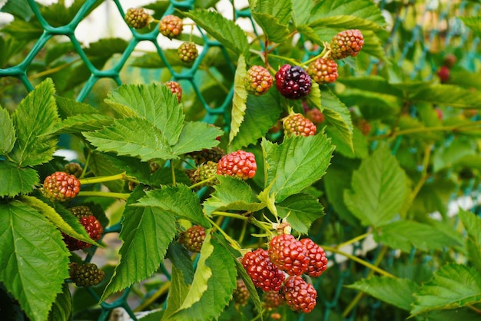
**What's the actual width across the unripe berry cluster at pixel (289, 267) in mm?**
40 mm

**Do you know how wide the dark ripe blackberry at pixel (293, 81) is in mm?**
19 mm

**What does the green unripe blackberry at pixel (85, 274) measure lengthwise in mm?**
19 mm

**how long is the red unripe blackberry at pixel (263, 270) actually, not in the image
Answer in mm.**
24 mm

**which one closer to camera, the unripe berry cluster at pixel (289, 267) or the green unripe blackberry at pixel (85, 274)?**
the unripe berry cluster

